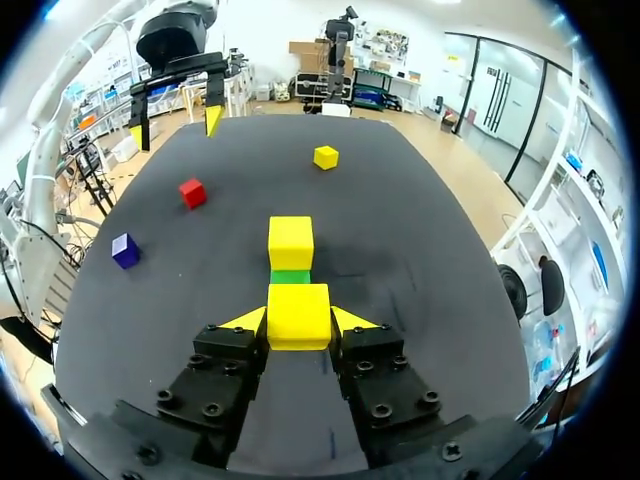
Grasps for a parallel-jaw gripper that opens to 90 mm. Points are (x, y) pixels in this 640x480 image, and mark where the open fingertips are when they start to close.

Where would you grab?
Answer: [[308, 158], [342, 163]]

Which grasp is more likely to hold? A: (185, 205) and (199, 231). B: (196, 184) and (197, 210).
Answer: B

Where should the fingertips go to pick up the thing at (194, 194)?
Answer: [[180, 206], [205, 188]]

